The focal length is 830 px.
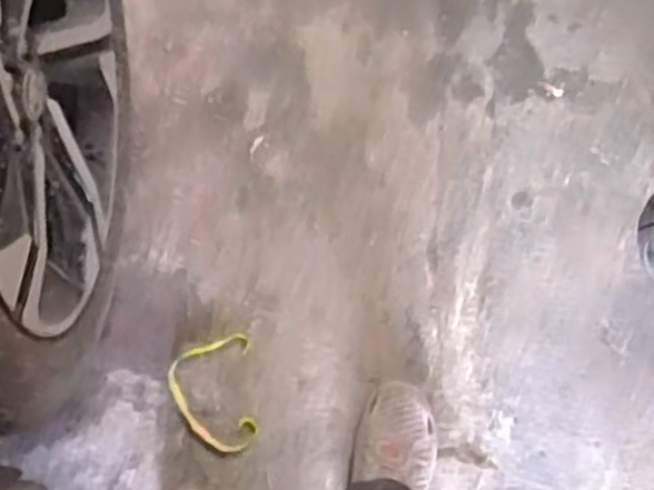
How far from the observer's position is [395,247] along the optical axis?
1236mm

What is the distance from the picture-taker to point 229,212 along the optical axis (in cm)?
123.4

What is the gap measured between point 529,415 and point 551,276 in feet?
0.668

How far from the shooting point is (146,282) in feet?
4.031

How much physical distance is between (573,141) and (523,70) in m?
0.131

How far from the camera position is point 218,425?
1.199 metres

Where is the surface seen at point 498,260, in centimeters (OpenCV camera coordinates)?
(25.3, 2.3, 121.4)

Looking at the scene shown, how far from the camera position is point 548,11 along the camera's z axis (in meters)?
1.227

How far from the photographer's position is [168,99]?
48.85 inches

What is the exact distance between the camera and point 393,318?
1.229 meters

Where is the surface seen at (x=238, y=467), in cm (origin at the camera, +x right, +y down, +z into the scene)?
(-12.5, 31.6, 120.7)

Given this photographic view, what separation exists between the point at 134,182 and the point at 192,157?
3.71 inches

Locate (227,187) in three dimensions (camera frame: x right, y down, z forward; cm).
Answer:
(-14.7, -8.6, 123.6)

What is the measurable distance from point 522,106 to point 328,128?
11.51 inches

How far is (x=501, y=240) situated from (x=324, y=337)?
296mm

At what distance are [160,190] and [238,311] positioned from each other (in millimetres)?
212

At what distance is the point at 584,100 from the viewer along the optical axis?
122.2cm

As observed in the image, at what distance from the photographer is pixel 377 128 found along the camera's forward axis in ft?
4.080
